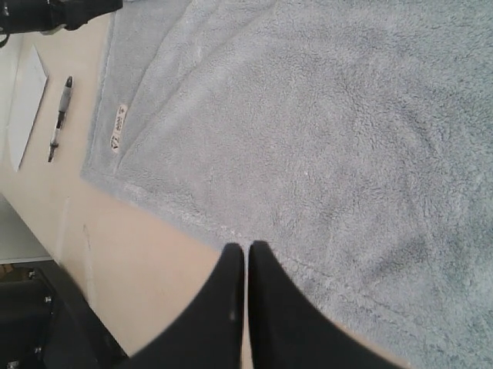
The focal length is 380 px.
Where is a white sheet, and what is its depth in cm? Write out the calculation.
Position in the image: (25, 96)
Opposite edges: (14, 169), (37, 52)
Apparent span = sqrt((37 - 14)**2 + (169 - 52)**2) = 119 px
Physical span ~ 22.1 cm
Distance = focal length * physical span / apparent span = 380 * 22.1 / 119 = 70.6 cm
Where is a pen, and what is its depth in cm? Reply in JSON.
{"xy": [60, 116], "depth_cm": 57.2}
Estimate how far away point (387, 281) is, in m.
0.207
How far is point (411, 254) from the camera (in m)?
0.203
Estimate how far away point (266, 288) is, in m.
0.087
